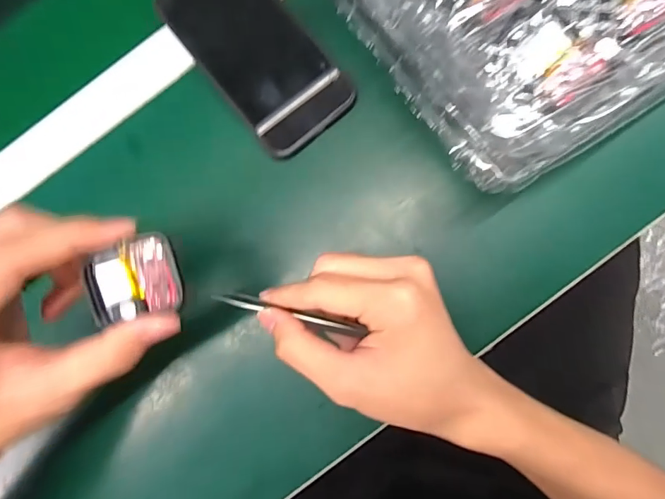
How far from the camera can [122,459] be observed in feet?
1.151

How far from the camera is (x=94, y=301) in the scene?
20.3cm

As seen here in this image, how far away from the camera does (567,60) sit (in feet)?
0.629

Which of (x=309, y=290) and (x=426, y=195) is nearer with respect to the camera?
(x=309, y=290)

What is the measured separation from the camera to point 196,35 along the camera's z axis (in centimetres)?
31.5

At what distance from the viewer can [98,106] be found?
0.338 m

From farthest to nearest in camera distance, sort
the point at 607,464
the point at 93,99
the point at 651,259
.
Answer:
the point at 651,259, the point at 93,99, the point at 607,464

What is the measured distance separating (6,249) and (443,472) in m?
0.470

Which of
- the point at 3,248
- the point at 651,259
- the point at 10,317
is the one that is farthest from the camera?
the point at 651,259

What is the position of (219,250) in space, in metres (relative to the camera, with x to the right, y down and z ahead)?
(-0.084, 0.000, 0.325)

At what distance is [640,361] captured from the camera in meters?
0.938

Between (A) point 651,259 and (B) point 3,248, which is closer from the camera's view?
(B) point 3,248

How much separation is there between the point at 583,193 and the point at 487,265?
0.275 ft

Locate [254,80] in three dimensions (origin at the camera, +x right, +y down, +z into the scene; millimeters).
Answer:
(-57, -124, 311)

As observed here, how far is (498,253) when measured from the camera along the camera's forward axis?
1.002ft

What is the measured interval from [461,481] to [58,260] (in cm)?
46.3

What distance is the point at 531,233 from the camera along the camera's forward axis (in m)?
0.305

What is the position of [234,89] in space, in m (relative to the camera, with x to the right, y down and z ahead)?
(-0.073, -0.118, 0.313)

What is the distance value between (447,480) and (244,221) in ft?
1.211

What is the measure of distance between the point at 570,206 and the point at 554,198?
0.011 m

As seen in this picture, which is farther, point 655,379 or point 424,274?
point 655,379

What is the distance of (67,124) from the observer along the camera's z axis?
0.340 meters

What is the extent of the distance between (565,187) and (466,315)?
0.374ft
